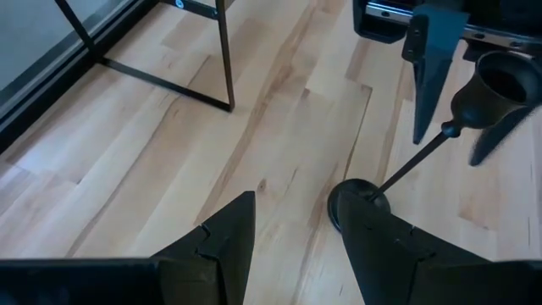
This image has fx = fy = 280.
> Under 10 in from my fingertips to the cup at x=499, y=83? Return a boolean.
true
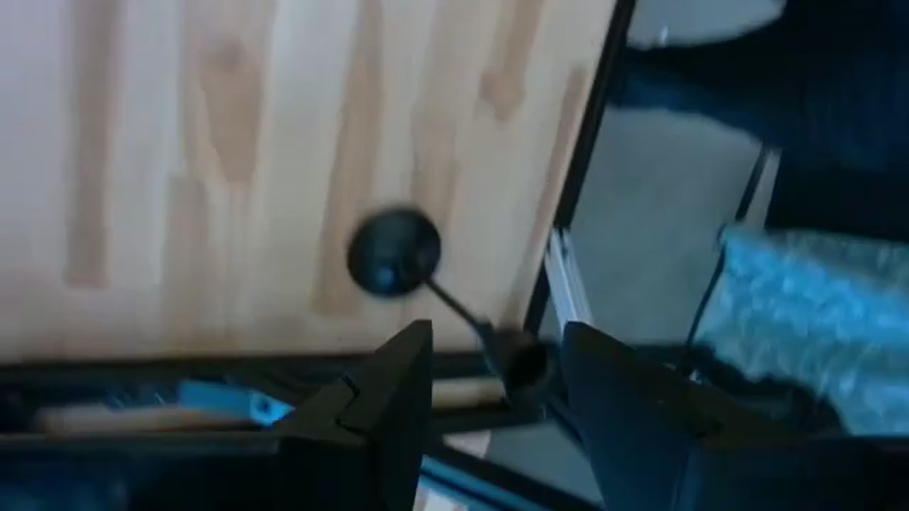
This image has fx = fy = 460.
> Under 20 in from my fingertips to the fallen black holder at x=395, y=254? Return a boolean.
true
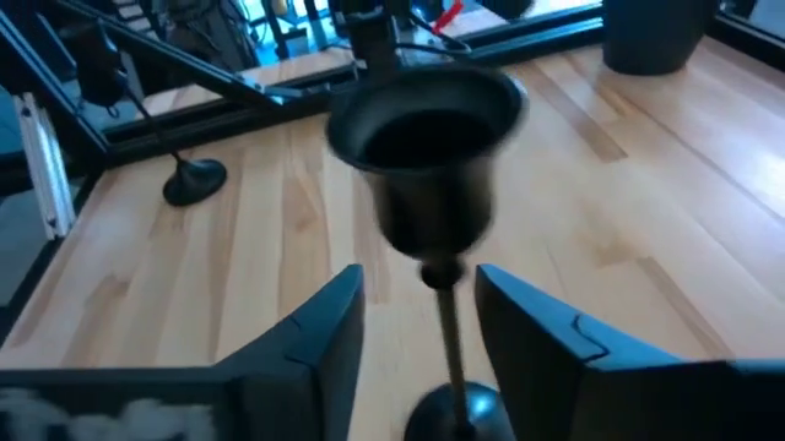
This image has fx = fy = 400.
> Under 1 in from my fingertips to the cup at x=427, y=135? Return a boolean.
false
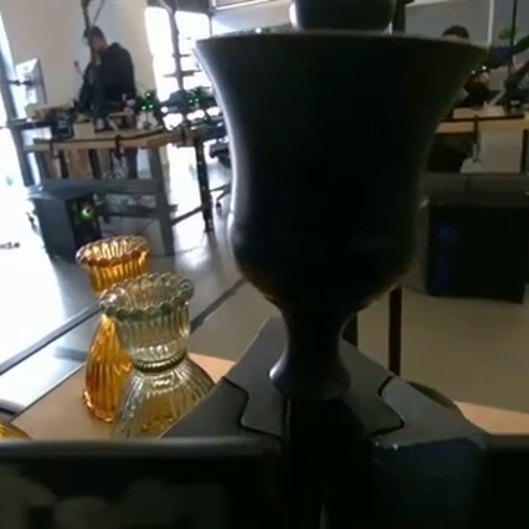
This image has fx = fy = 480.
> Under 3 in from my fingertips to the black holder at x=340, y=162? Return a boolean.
true
